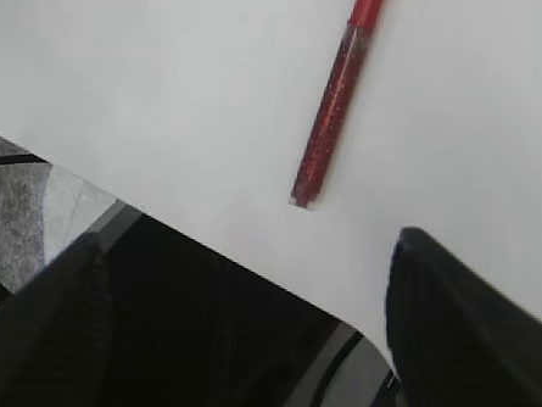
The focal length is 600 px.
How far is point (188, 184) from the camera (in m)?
0.347
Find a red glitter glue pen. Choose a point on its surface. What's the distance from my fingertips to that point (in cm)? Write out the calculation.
Where the fingertips would meet: at (245, 247), depth ≈ 12.1 cm
Red glitter glue pen: at (336, 88), depth ≈ 30.6 cm
Forward = object depth - fingertip depth = 30.6 - 12.1 = 18.5 cm
Right of the fingertips ≈ 4.5 cm
Down from the fingertips ≈ -4.3 cm
Distance = sqrt(forward^2 + right^2 + down^2) = sqrt(18.5^2 + 4.5^2 + (-4.3)^2) = 19.5 cm
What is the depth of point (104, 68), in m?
0.363
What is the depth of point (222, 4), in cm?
33.8
